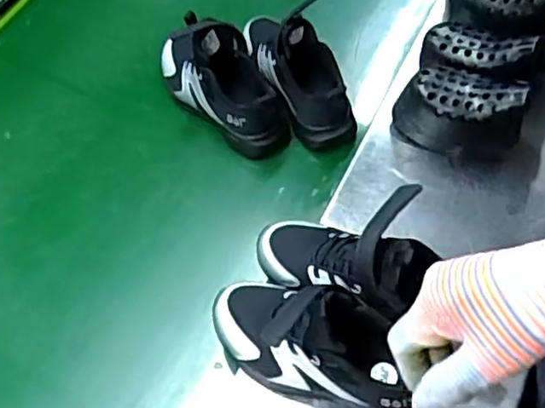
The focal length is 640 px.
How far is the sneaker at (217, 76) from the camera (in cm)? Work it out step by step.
Opposite edges: (186, 14), (269, 155)
True span across the view ≈ 19.8 cm
Apparent span = √((269 - 186)² + (155 - 14)²) = 164 px
Depth = focal length · true span / apparent span = 640 · 19.8 / 164 = 77.3 cm
